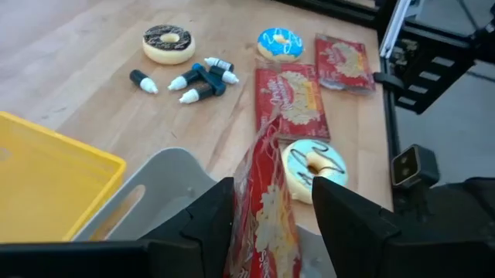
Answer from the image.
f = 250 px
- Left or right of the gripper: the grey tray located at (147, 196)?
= left
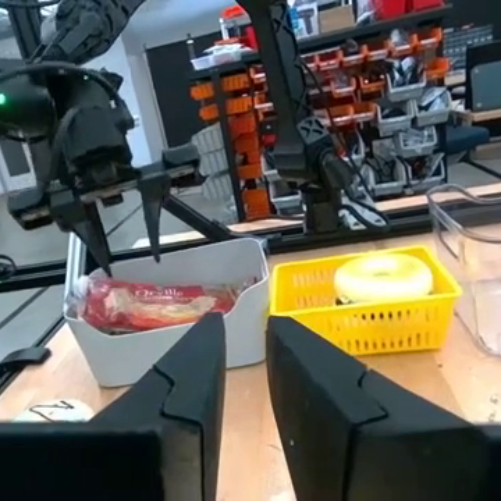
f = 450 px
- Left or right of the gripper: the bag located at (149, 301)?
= left
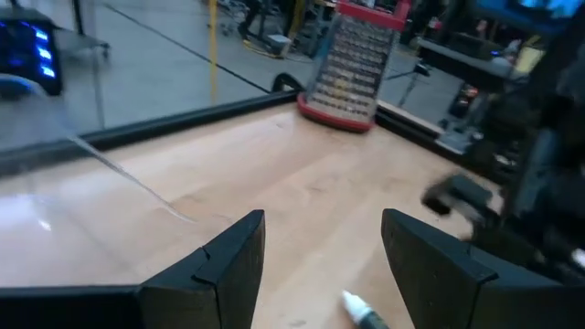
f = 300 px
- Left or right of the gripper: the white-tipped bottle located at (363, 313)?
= right
